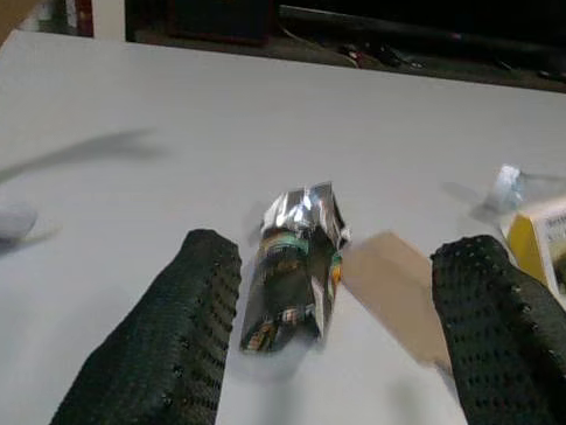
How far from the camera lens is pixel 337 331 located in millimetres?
246

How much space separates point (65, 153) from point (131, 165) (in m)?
0.05

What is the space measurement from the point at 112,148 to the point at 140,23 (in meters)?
0.79

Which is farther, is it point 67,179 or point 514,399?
point 67,179

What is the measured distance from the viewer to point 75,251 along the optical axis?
264 mm

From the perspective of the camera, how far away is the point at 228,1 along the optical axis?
3.340 feet

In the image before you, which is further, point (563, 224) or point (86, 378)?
point (563, 224)

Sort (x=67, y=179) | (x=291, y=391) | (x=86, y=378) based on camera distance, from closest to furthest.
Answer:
(x=86, y=378)
(x=291, y=391)
(x=67, y=179)

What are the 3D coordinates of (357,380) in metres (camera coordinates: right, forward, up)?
(0.035, 0.221, -0.078)

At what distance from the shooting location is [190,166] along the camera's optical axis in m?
0.37

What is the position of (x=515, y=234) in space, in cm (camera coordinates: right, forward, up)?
(16.6, 33.2, -1.5)

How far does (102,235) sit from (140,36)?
0.85 m

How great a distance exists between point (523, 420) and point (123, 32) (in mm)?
1034

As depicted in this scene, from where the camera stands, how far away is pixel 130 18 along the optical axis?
3.254ft

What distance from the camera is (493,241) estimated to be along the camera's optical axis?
0.290 ft

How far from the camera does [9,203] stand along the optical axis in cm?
29.1

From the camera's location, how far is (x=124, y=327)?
6.9 cm

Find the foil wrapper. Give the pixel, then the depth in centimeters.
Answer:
(293,267), 23.4 centimeters
